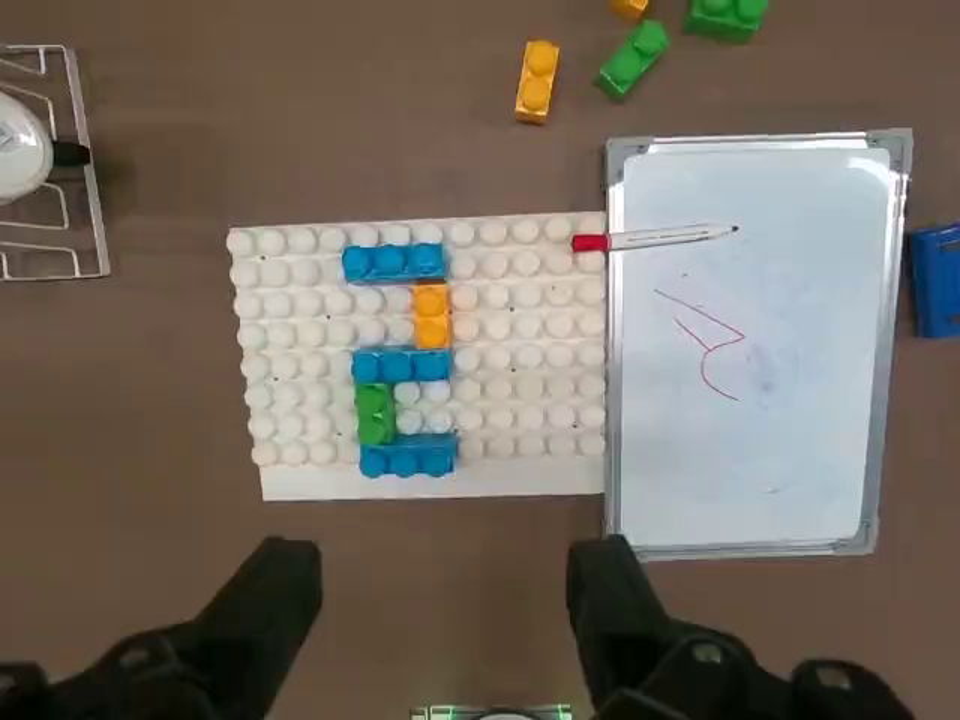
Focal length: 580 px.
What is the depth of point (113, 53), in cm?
58.1
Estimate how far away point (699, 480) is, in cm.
61.8
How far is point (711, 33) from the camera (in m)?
0.55
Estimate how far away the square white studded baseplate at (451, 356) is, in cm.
59.4
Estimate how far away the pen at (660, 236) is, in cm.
57.7
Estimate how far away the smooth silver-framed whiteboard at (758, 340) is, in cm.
60.5
